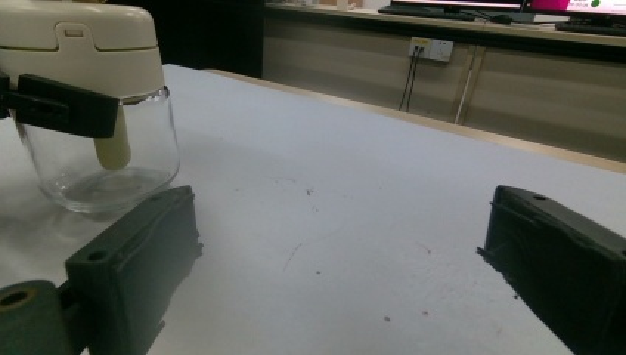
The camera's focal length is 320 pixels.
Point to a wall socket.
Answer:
<431, 49>
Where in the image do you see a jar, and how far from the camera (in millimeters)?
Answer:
<95, 157>, 177 mm
